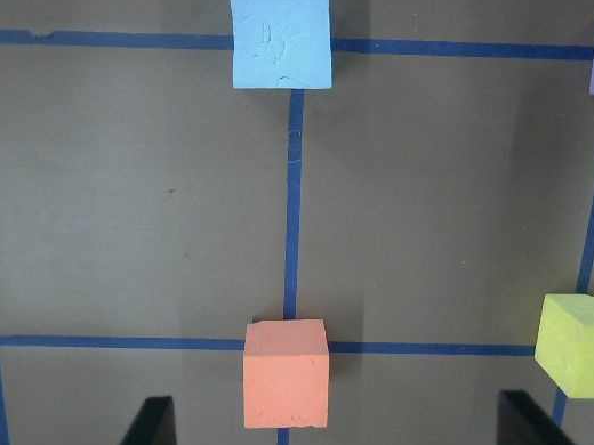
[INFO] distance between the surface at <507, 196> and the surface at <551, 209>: 1.4 inches
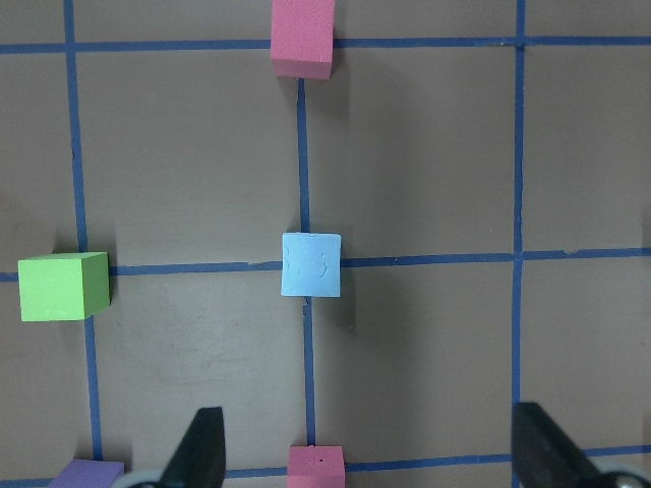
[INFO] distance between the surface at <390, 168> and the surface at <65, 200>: 13.9 inches
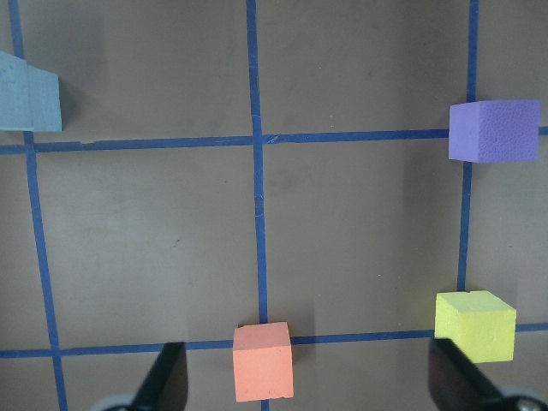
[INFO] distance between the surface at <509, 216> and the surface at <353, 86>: 9.3 inches
